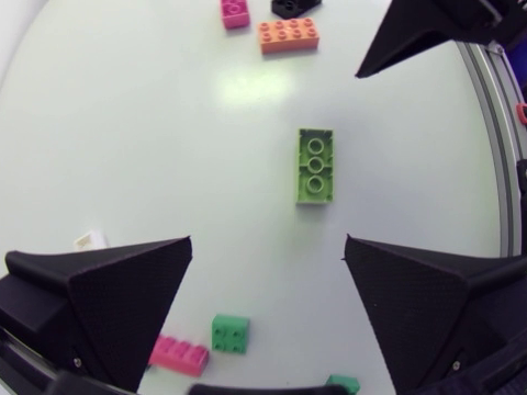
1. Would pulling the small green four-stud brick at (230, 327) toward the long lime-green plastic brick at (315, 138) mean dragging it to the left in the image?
No
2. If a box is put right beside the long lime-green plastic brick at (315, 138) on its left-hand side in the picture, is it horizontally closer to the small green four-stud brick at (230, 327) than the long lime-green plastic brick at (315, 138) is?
Yes
